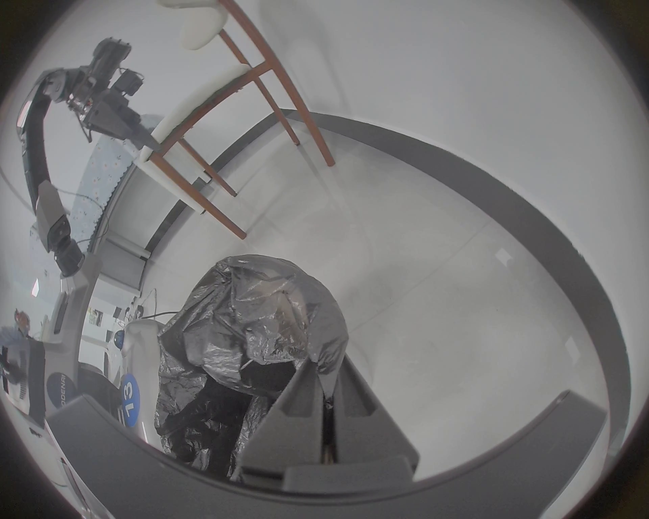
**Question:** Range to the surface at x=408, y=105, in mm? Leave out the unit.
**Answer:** 271

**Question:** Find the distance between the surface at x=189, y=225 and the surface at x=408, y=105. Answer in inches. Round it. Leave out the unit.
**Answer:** 51

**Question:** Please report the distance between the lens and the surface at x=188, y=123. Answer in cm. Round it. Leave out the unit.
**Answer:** 32

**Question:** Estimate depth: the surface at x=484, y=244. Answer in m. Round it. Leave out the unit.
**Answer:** 0.25

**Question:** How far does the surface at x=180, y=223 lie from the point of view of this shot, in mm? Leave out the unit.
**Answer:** 1126

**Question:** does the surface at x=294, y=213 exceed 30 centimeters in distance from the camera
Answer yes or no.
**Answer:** Yes.

